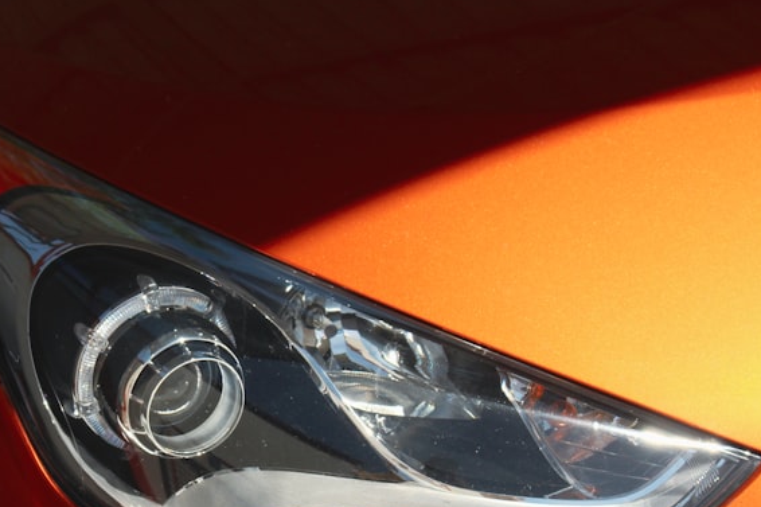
Can you tell how far the led light ring at pixel (160, 373) is from the camera? Use m. Number only. Answer: 1.50
Depth to point (23, 159), please. Use m. Number only. Answer: 1.58
How far is it from the headlight housing at pixel (289, 398) over to the led light ring at pixel (160, 373)? Use m. Number only. Answer: 0.09
does the headlight housing sit further than 0.61 m away from the lens Answer: yes
How far do you reckon point (23, 159) is from point (227, 304)? Use m. Number only. Answer: 0.19
Would you say point (685, 311) sits under 3 m away from the camera? Answer: yes
Estimate how far from the lens point (367, 144) is. Use m. Number only. Answer: 1.54
what is distance between point (685, 311) and point (367, 144)
Use m. Number only. Answer: 0.25
